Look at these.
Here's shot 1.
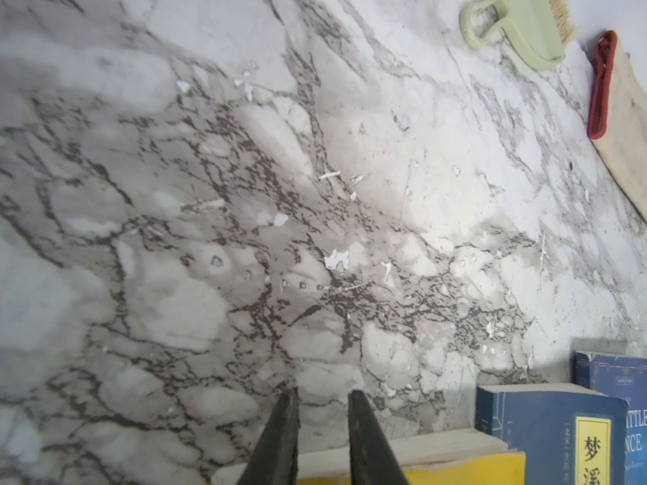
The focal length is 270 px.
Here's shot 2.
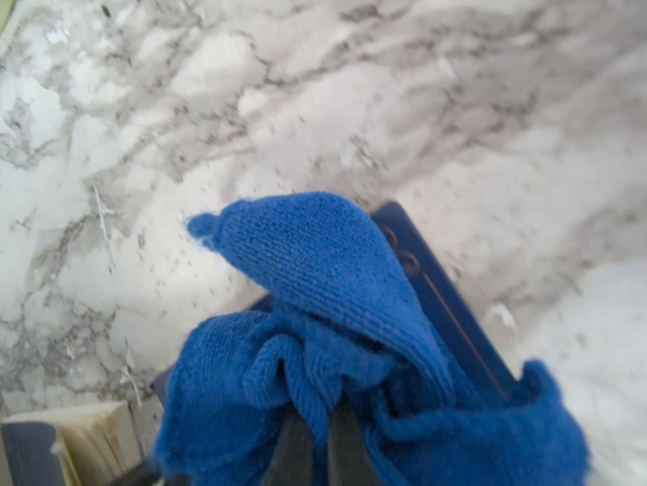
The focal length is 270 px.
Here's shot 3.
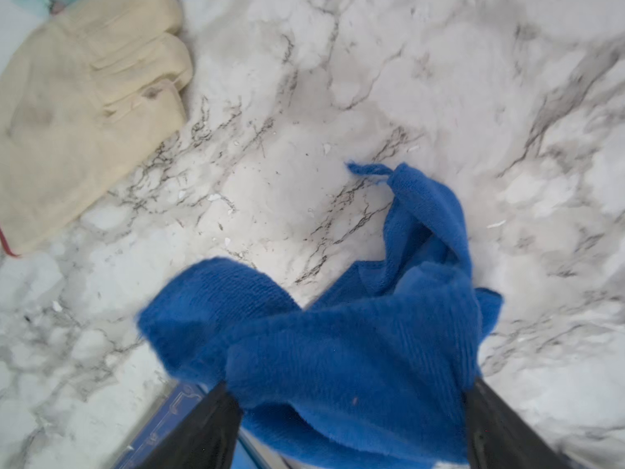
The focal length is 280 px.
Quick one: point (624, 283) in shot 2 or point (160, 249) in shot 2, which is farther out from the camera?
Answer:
The farther one is point (160, 249) in shot 2.
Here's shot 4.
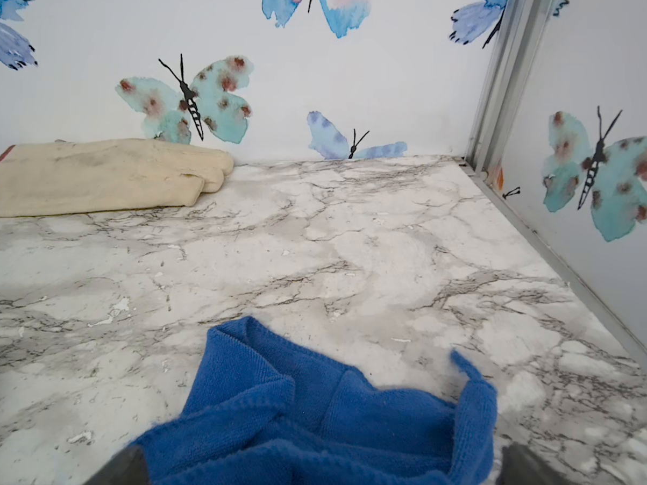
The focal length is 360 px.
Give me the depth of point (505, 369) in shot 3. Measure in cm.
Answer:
Point (505, 369) in shot 3 sits about 16.2 cm away.
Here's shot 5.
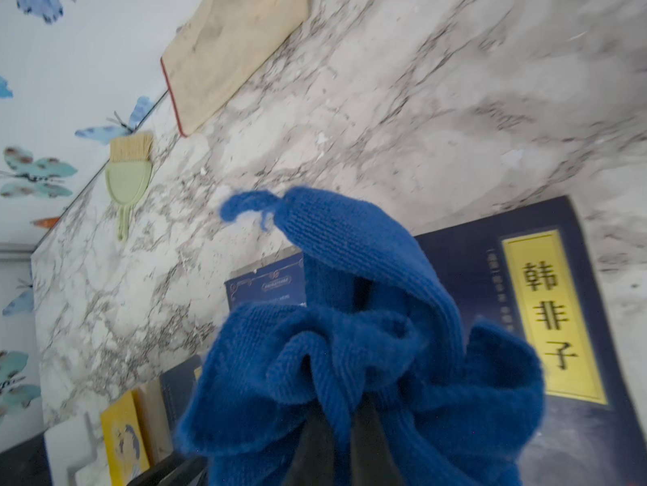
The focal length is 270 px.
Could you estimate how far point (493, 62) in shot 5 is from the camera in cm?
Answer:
I'd say 20.0 cm.
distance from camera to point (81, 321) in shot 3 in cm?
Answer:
27.4 cm.
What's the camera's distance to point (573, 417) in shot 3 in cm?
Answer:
Point (573, 417) in shot 3 sits about 15.1 cm away.
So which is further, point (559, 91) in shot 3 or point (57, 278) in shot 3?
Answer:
My answer is point (57, 278) in shot 3.
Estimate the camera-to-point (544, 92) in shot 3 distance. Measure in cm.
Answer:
Depth: 14.8 cm.
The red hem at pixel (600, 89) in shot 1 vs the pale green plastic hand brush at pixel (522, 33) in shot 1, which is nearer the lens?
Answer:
The pale green plastic hand brush, by the look of it.
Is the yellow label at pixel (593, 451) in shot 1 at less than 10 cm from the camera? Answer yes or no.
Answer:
no
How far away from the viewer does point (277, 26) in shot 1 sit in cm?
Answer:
11.1 cm, roughly.
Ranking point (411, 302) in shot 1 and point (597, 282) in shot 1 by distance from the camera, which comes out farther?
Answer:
Point (597, 282) in shot 1 is more distant.
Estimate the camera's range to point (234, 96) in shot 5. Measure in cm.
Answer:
Estimated at 33.9 cm.
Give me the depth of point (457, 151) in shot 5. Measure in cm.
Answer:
That's 21.0 cm.
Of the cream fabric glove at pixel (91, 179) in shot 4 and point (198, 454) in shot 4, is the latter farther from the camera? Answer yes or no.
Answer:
no
